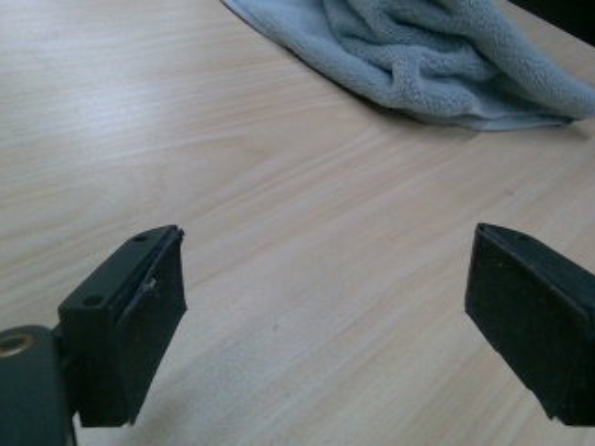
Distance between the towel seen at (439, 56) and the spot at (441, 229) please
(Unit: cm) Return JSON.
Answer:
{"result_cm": 14}
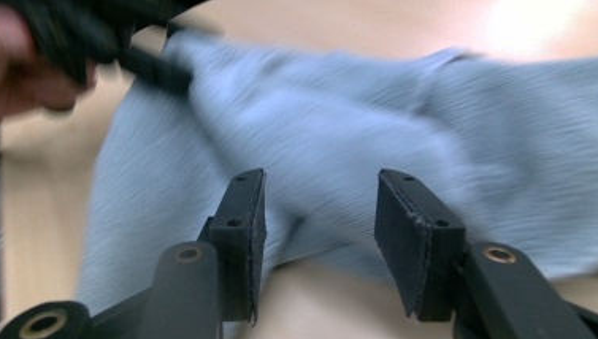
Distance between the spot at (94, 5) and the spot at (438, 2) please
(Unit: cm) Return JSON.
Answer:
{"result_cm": 34}
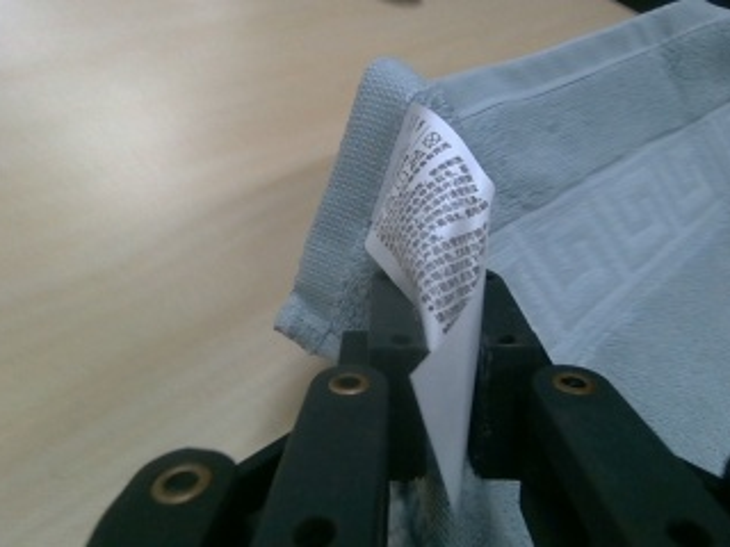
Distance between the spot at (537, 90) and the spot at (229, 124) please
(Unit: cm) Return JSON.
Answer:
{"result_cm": 15}
